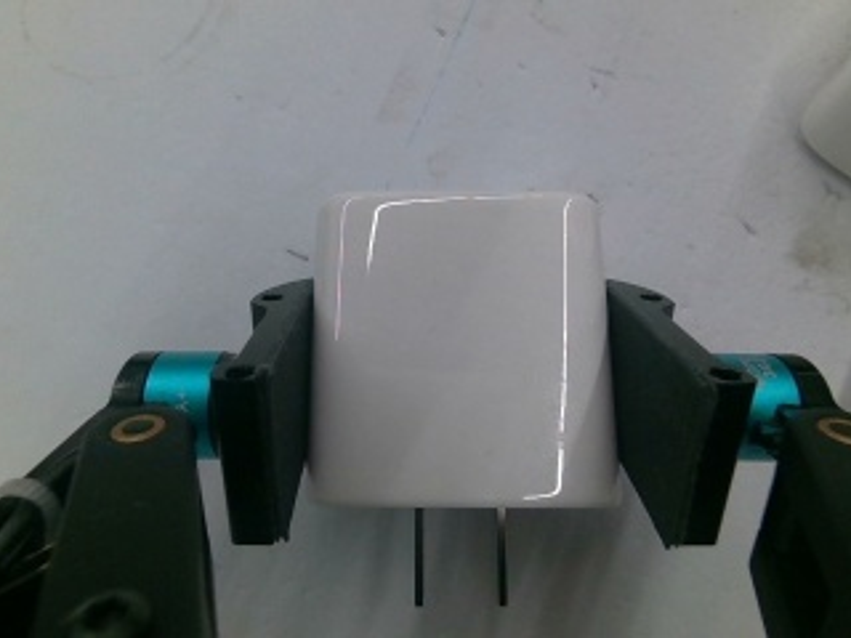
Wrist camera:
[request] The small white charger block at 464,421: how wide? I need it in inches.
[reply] The real width of the small white charger block at 464,421 is roughly 1.6 inches.
